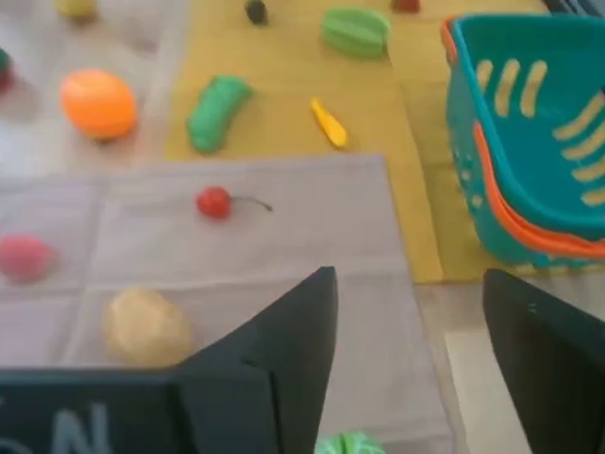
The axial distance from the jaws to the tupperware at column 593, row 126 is 29.1 centimetres.
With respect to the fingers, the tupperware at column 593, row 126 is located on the right.
